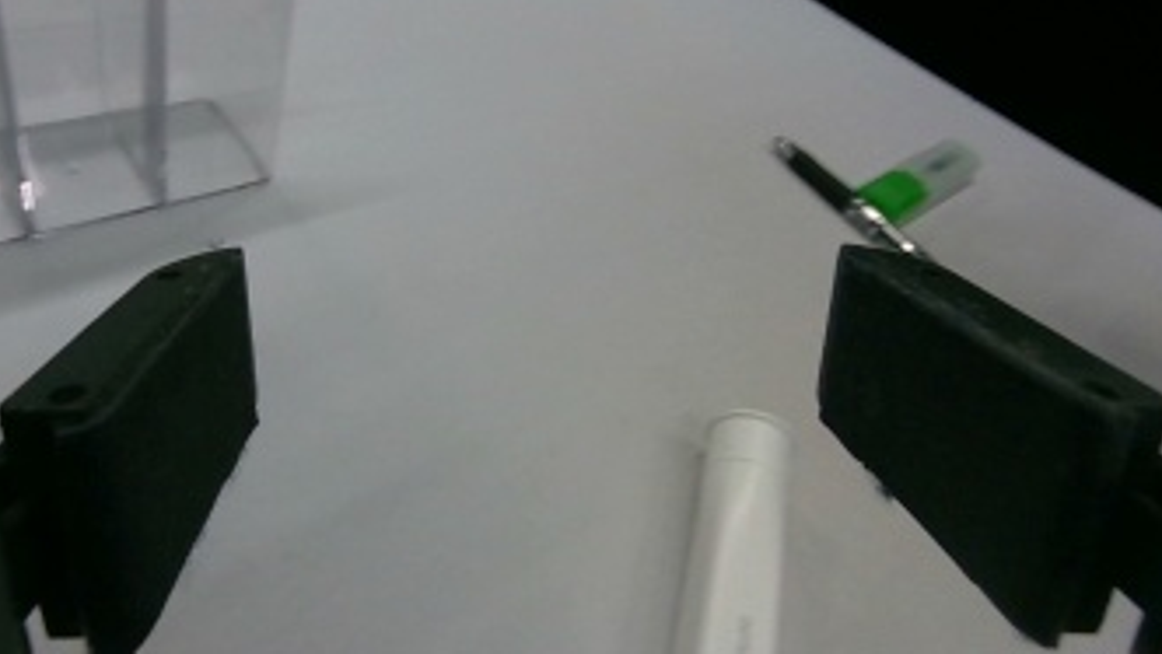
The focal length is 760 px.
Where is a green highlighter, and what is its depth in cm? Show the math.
Location: (929, 173)
Edges: (907, 158), (936, 205)
Apparent size = sqrt((936 - 907)^2 + (205 - 158)^2) = 55 px
True size: about 2.9 cm
Depth = focal length * true size / apparent size = 760 * 2.9 / 55 = 40.1 cm
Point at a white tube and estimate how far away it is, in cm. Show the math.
Location: (733, 561)
Edges: (696, 529), (783, 538)
Apparent size = sqrt((783 - 696)^2 + (538 - 529)^2) = 87 px
True size: about 2.3 cm
Depth = focal length * true size / apparent size = 760 * 2.3 / 87 = 20.1 cm
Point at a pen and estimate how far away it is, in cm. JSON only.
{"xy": [869, 222], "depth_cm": 36.6}
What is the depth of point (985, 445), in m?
0.07
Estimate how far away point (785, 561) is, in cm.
21.9
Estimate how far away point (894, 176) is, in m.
0.39
